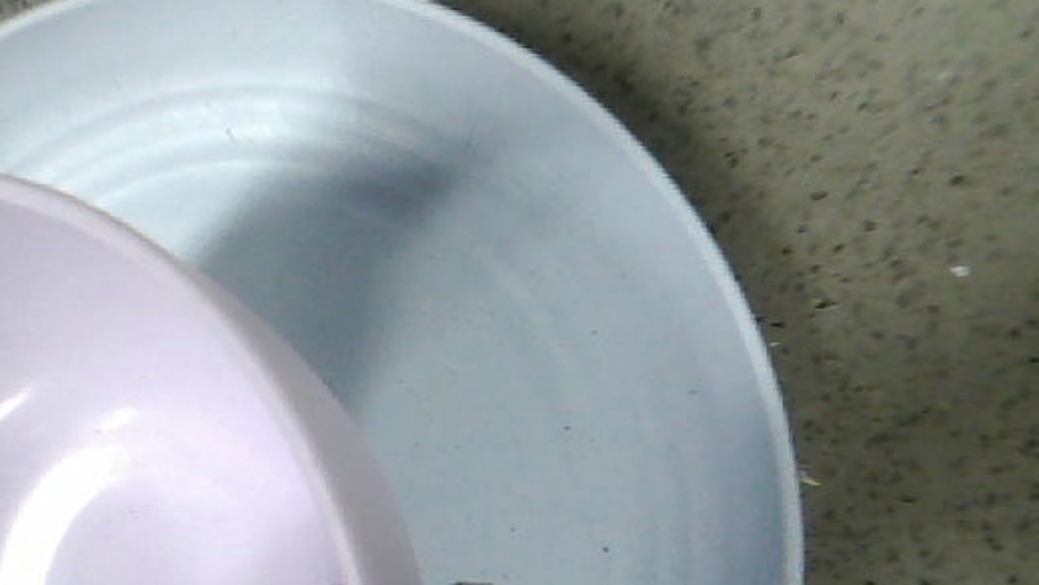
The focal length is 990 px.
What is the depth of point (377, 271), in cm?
20.8
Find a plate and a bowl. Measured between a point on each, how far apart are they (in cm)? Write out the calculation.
Plate: pixel (575, 363), depth ~ 19.9 cm
Bowl: pixel (17, 565), depth ~ 16.7 cm
Offset across the image ~ 10.5 cm
Depth offset = 19.9 - 16.7 = 3.2 cm
Distance = sqrt(offset across the image**2 + depth offset**2) = sqrt(10.5**2 + 3.2**2) = 11.0 cm
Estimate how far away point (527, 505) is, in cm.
20.1
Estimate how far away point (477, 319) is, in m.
0.20
